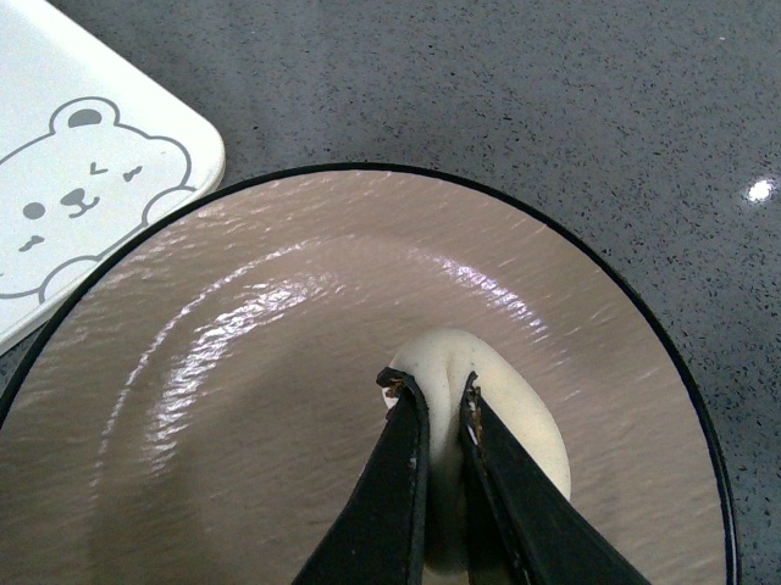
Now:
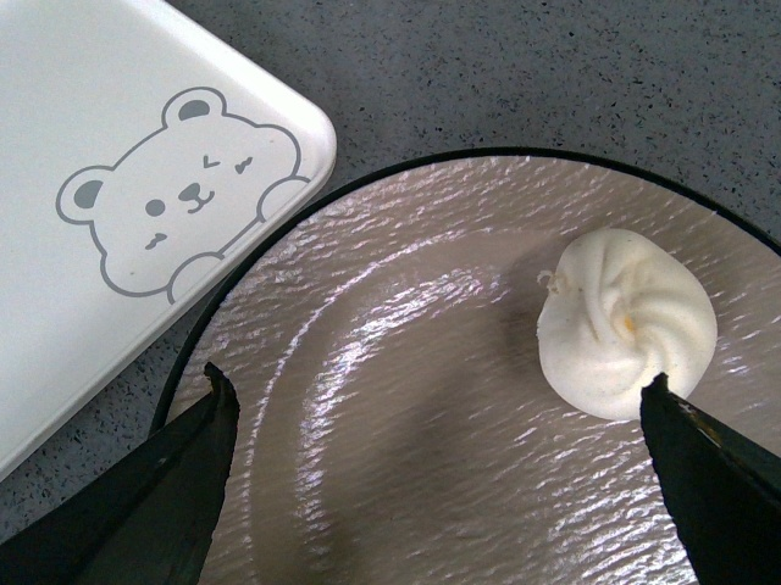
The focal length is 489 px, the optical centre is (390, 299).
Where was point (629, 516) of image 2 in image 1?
hidden
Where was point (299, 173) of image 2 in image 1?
[188, 183]
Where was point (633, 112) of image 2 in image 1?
[502, 144]
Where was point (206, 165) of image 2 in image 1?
[93, 171]
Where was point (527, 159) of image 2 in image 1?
[389, 173]
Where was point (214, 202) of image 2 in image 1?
[98, 208]
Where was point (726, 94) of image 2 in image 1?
[579, 133]
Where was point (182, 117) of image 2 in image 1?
[71, 125]
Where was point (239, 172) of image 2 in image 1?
[127, 180]
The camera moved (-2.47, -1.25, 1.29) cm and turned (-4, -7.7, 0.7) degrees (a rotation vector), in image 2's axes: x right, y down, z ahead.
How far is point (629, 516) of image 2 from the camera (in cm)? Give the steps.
Same point in image 1: hidden, so can't triangulate
Depth by eye: about 14.7 cm
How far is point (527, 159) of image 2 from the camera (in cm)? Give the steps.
Same point in image 1: (389, 173)
Lens distortion: small
Without the rotation = (389, 173) rotated by (4, 7.7, -0.7) degrees = (454, 134)
Shift in x = 454 - 527 = -73 px
Pixels from centre = 454 - 390 = 64 px
Depth = (focal length * move right - pixels from centre * move ahead) / shift = (489 * (-2.47) - 64 * 1.29) / (-73) = (-1207.83 - 82.56) / (-73) = -1290.39 / (-73) = 17.7 cm
